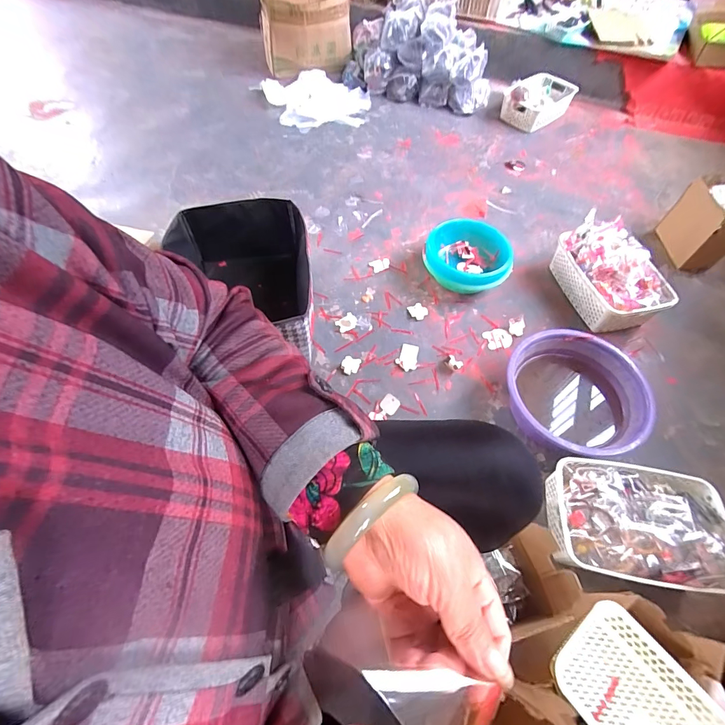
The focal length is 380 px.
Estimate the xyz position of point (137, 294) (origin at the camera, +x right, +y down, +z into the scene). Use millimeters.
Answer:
(-127, -39, 215)

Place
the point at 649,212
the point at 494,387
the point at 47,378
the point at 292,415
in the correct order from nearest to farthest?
the point at 47,378 → the point at 292,415 → the point at 494,387 → the point at 649,212

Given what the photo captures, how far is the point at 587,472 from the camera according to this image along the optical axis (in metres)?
0.727

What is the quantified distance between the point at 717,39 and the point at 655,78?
0.698ft

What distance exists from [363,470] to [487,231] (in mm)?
1002

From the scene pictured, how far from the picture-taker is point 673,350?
1001 mm

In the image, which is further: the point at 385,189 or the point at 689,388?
the point at 385,189

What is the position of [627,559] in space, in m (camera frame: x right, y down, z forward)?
(0.449, 0.334, 0.646)

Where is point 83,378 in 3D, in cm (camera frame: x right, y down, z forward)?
(-12.4, 0.7, 17.0)

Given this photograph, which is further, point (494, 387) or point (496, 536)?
point (494, 387)

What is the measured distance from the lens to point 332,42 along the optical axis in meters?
1.586

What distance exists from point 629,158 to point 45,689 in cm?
196.2

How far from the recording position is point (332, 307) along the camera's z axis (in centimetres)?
102.2

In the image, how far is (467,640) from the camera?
0.204m

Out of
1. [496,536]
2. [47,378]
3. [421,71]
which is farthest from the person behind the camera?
[421,71]

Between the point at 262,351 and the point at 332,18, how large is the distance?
5.929ft

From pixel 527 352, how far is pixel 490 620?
29.98 inches

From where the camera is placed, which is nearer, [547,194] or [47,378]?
[47,378]

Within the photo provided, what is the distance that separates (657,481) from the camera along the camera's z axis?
0.728m

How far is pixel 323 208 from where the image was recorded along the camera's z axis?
1.250 meters

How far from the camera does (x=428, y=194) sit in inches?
51.08

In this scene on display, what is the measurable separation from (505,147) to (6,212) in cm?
165.4

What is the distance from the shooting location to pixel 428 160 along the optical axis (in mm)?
1398
